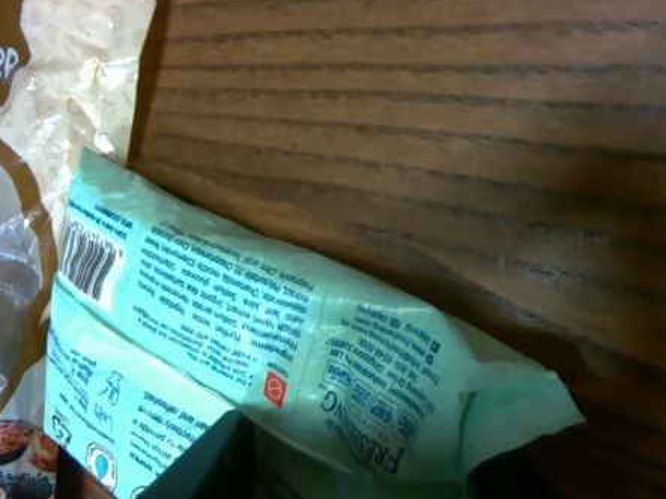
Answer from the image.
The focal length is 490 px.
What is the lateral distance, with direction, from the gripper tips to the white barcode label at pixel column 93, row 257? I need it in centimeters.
left by 7.0cm

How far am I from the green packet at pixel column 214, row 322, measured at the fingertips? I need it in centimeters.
roughly 4.0cm

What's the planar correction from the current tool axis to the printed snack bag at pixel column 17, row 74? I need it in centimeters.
left by 10.4cm, up by 6.2cm

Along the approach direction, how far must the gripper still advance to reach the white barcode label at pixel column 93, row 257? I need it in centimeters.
roughly 4.1cm

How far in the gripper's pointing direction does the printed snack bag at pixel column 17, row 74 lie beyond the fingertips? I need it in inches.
roughly 3.1in

